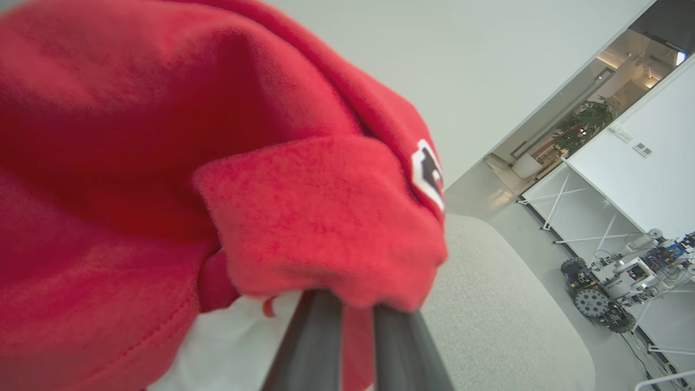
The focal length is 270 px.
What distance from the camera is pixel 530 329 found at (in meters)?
0.48

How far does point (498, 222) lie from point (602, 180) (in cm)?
148.8

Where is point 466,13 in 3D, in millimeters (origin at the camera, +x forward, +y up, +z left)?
(543, 377, -250)

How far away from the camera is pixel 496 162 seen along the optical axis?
407.1cm

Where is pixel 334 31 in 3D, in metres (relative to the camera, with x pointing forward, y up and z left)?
(0.479, 0.295, 0.023)

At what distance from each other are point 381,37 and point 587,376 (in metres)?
0.79

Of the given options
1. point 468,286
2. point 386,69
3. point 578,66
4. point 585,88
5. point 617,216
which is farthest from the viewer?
point 585,88

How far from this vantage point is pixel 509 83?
759 millimetres

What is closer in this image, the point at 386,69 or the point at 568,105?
the point at 386,69

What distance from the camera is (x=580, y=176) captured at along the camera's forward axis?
303.0 centimetres

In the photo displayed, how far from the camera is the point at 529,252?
2451 mm

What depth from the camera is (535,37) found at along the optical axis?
66.0 cm

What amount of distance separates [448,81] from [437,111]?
0.09m

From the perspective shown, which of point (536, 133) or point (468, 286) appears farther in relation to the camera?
point (536, 133)

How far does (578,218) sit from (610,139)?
3.105ft

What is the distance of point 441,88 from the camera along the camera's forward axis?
683 millimetres

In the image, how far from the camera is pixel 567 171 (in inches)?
123.80

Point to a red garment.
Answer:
(163, 136)
